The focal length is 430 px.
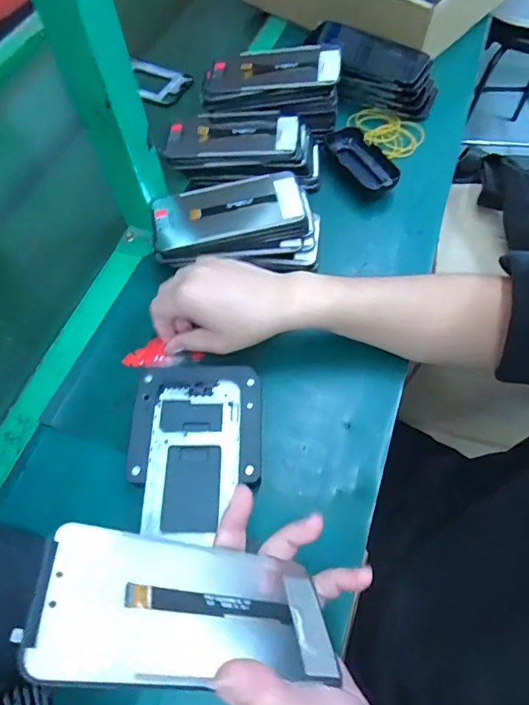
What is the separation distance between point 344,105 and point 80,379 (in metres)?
0.52

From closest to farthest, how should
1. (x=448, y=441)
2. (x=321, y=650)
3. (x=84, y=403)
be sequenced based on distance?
(x=321, y=650) → (x=84, y=403) → (x=448, y=441)

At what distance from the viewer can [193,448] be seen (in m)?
0.37

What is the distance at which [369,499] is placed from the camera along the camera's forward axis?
36.9 centimetres

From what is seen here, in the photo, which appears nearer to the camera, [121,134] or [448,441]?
[121,134]

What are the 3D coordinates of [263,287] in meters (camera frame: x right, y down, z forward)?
(-0.001, -0.056, 0.374)

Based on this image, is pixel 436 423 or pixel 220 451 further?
pixel 436 423

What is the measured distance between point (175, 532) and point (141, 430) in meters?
0.09

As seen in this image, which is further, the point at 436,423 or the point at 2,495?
the point at 436,423

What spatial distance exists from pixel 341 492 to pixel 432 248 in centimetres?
29.4

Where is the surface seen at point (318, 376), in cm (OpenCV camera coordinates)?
(5.2, 2.3, 41.9)

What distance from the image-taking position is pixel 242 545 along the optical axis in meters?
0.27

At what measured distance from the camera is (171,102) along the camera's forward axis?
64.6 centimetres

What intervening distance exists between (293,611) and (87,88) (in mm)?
418

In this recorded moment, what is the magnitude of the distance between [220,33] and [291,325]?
2.418ft

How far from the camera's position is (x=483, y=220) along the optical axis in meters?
0.57

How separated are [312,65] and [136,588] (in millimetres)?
565

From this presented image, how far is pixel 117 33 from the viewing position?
341 millimetres

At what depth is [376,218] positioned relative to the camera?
0.52 m

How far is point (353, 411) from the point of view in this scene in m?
0.41

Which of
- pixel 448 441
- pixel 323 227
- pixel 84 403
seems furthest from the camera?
pixel 448 441

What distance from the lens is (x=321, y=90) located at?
0.51 meters

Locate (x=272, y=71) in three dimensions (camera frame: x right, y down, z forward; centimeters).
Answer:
(0.9, -33.4, 51.5)
